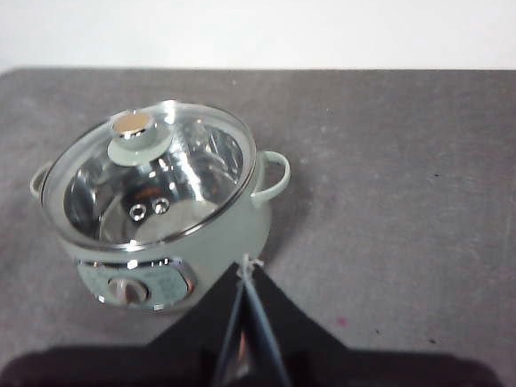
With the gripper as reference, the pot at (175,239) sits to the left.
